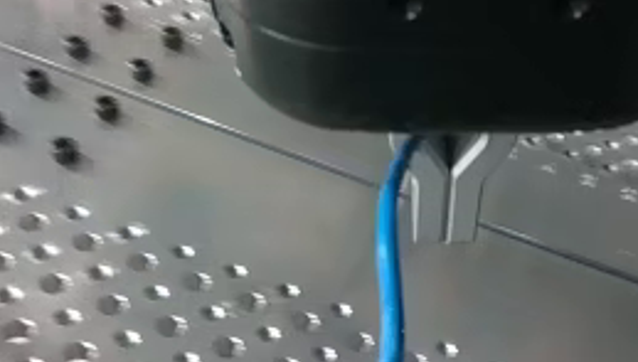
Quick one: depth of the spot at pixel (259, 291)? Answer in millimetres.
Close to 269 mm.
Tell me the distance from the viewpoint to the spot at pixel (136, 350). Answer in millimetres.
Its depth is about 244 mm.
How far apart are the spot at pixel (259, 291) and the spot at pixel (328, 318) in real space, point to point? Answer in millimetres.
roughly 26 mm
